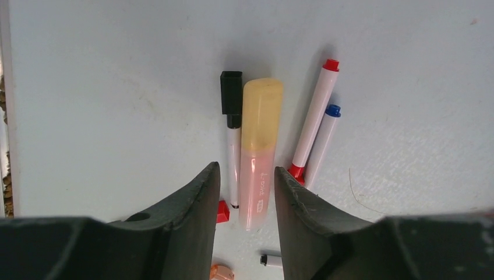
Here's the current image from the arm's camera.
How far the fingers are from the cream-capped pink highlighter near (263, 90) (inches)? 2
